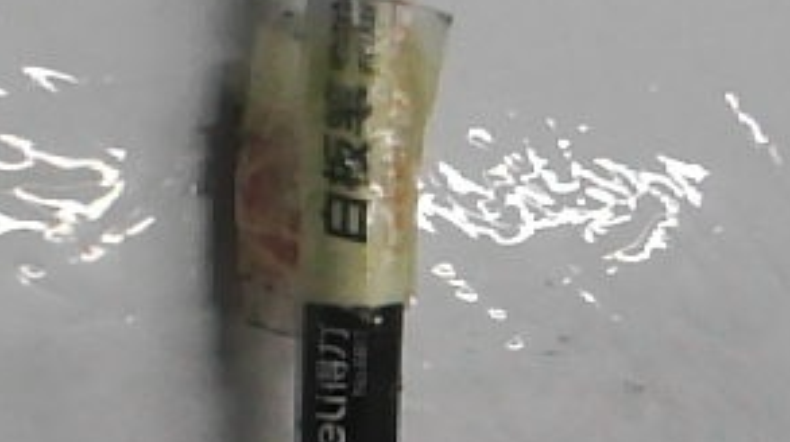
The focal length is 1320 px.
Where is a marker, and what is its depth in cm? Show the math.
Location: (362, 136)
Opposite edges: (299, 196), (412, 200)
Apparent span = √((412 - 299)² + (200 - 196)²) = 113 px
True span ≈ 1.6 cm
Distance from the camera = focal length × true span / apparent span = 1320 × 1.6 / 113 = 18.7 cm
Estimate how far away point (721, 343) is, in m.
0.250
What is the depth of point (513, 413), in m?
0.235
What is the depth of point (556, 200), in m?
0.230
